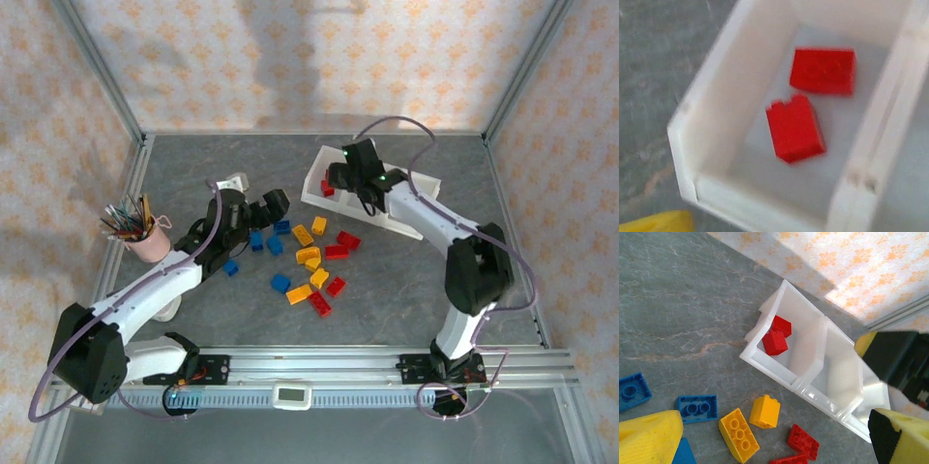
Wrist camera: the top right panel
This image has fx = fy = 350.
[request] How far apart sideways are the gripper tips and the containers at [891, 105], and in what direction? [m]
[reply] 0.036 metres to the right
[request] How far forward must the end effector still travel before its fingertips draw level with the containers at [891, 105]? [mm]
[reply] 98 millimetres
